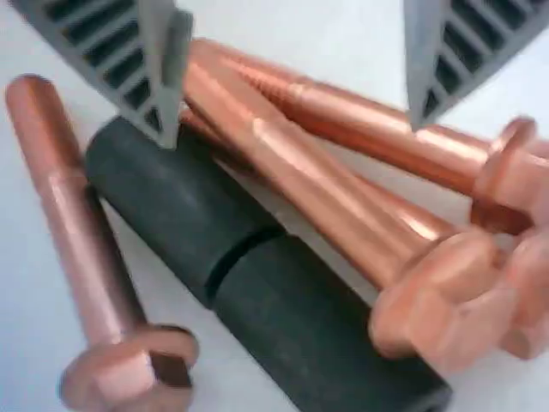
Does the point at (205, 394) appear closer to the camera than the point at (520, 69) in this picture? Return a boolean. false
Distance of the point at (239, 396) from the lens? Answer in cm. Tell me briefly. It's roughly 19.7 cm from the lens.
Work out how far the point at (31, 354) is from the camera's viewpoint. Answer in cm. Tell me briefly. That's 18.3 cm.
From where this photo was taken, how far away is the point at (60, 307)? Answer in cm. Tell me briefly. Approximately 17.4 cm.
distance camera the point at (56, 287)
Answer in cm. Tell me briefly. Around 17.1 cm.
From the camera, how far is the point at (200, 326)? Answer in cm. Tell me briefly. The depth is 18.2 cm.
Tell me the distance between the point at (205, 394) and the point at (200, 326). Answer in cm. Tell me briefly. Best guess: 4.1 cm.
